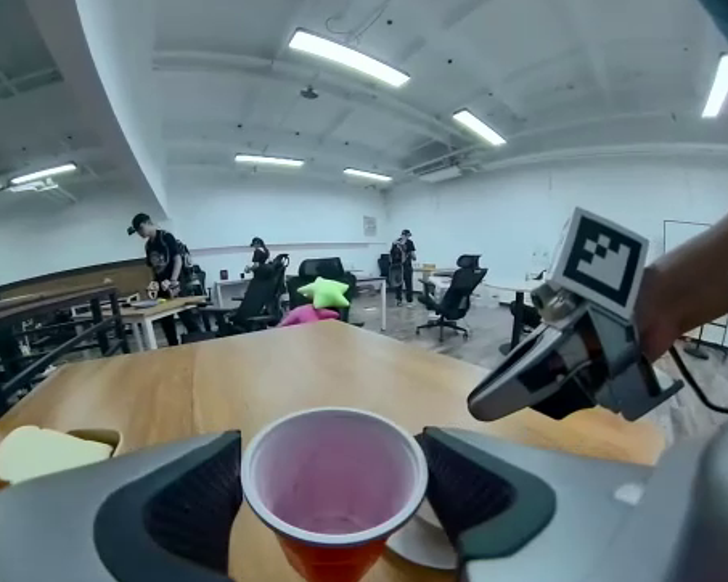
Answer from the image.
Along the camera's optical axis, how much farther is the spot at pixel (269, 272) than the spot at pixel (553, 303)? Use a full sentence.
The spot at pixel (269, 272) is more remote from the camera than the spot at pixel (553, 303) by 186 cm.

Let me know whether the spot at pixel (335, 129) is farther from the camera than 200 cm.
Yes.

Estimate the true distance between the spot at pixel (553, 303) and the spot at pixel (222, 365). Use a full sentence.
Measured in 3D, the distance from the spot at pixel (553, 303) to the spot at pixel (222, 365) is 63 cm.

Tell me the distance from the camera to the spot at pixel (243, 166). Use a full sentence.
The distance between the camera and the spot at pixel (243, 166) comes out to 460 cm.

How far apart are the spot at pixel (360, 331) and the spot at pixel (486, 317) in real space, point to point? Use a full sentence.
Between the spot at pixel (360, 331) and the spot at pixel (486, 317), the distance is 407 cm.

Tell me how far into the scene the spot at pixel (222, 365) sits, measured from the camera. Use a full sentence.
The distance between the camera and the spot at pixel (222, 365) comes out to 51 cm.

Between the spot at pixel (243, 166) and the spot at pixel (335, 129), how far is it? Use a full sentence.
The distance of the spot at pixel (335, 129) from the spot at pixel (243, 166) is about 212 cm.

